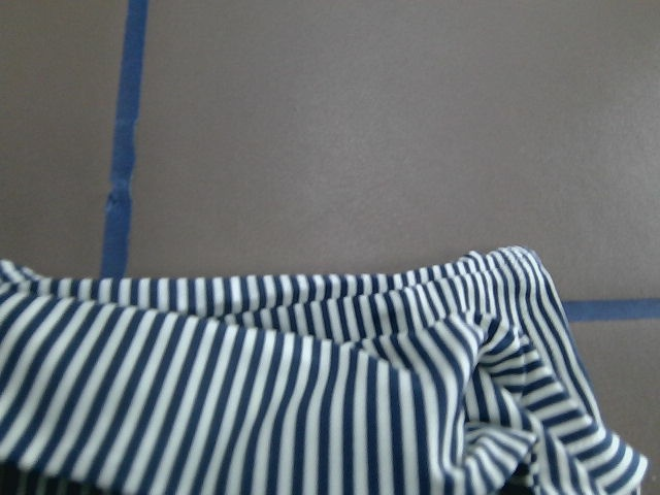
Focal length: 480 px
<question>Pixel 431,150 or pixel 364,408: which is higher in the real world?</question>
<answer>pixel 364,408</answer>
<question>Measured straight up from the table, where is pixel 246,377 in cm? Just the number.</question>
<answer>2.1</answer>
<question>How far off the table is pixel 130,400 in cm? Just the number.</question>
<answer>2.5</answer>
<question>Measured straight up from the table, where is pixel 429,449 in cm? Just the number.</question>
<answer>3.4</answer>
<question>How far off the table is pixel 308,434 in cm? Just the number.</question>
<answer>2.5</answer>
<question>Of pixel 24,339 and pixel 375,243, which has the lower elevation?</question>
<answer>pixel 375,243</answer>
